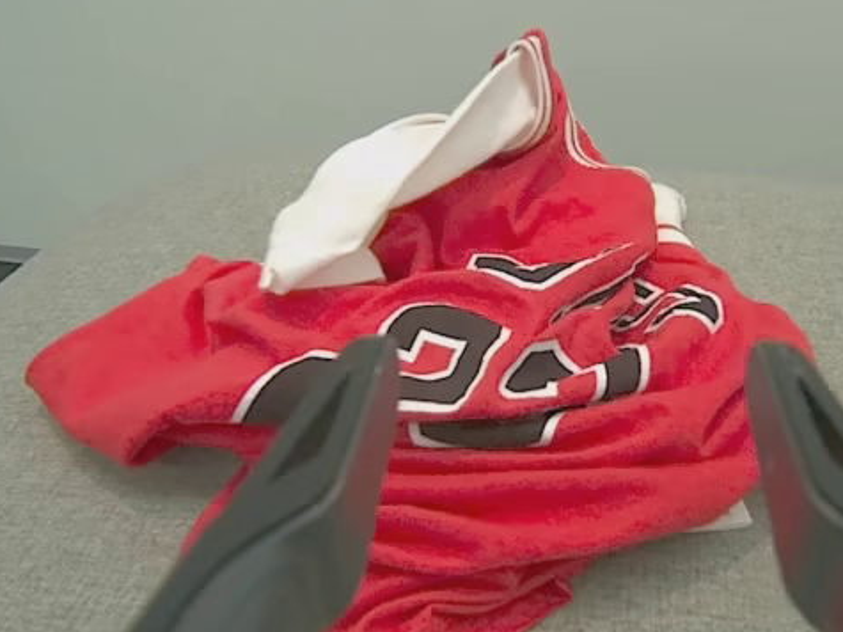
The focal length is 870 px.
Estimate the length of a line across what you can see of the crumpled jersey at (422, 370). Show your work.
Physical span ≈ 14.1 cm
Edges: (301, 191), (569, 587)
Apparent span = √((569 − 301)² + (587 − 191)²) = 478 px
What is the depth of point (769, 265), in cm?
36.7
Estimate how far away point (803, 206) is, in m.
0.423
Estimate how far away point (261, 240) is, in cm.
38.5
